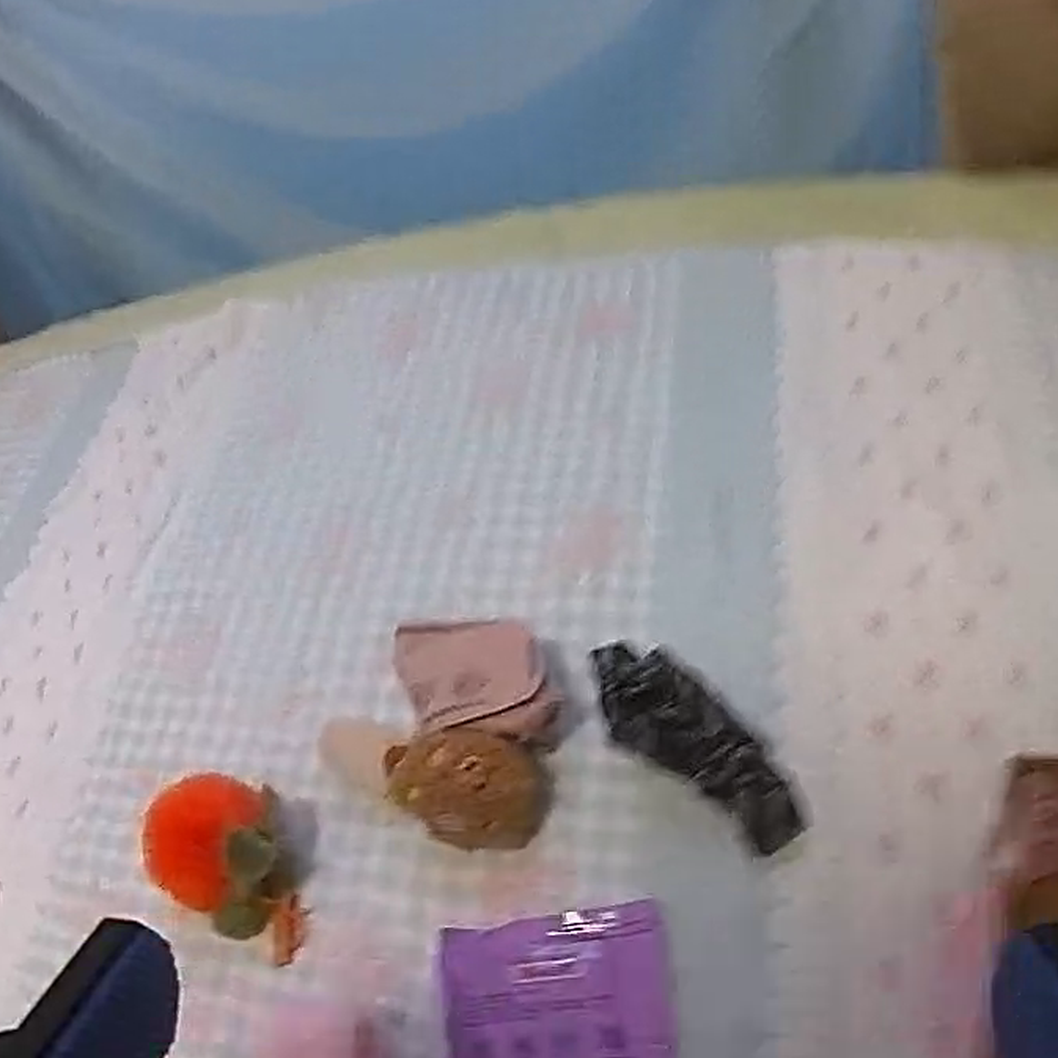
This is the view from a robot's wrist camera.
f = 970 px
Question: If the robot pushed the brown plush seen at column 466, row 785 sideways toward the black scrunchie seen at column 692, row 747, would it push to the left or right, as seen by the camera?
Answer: right

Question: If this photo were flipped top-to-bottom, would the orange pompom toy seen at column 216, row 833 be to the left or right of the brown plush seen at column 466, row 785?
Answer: left

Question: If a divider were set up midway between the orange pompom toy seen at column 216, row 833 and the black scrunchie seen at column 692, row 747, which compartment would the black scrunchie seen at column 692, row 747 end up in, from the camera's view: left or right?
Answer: right

